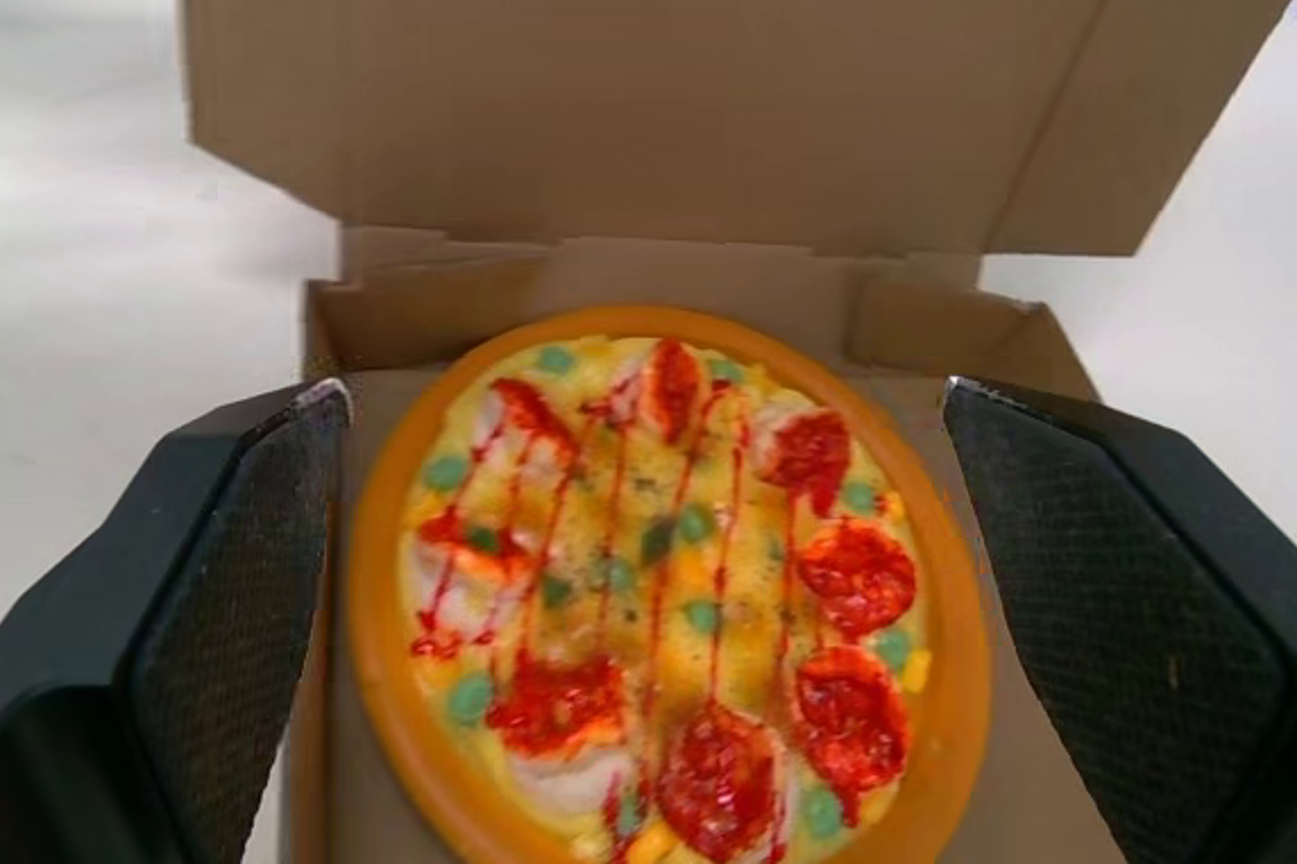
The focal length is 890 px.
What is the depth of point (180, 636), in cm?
6.1
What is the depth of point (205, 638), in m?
0.064
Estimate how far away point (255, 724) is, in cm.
7.3
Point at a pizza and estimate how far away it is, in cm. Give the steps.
Position in the image: (663, 593)
Edge pixels: (402, 599), (926, 599)
Apparent size = 926 − 402 = 524 px
Actual size ≈ 14.0 cm
Distance = focal length × actual size ÷ apparent size = 890 × 14.0 ÷ 524 = 23.8 cm
